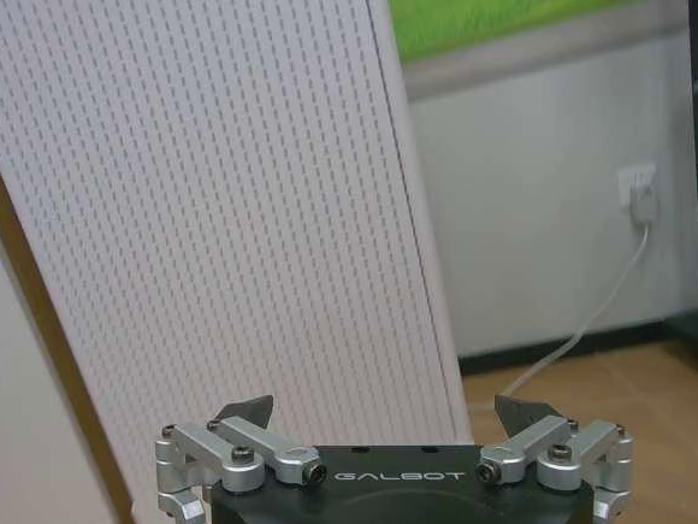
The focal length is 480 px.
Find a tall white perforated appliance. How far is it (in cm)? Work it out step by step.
Position in the image: (216, 241)
Opposite edges: (42, 275), (425, 199)
Size in pixels = √((425 - 42)² + (275 - 199)²) = 390 px
Physical size ≈ 54.1 cm
Distance = focal length · physical size / size in pixels = 480 · 54.1 / 390 = 66.6 cm
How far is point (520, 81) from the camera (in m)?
1.041
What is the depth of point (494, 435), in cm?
96.8
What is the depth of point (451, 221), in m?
1.137
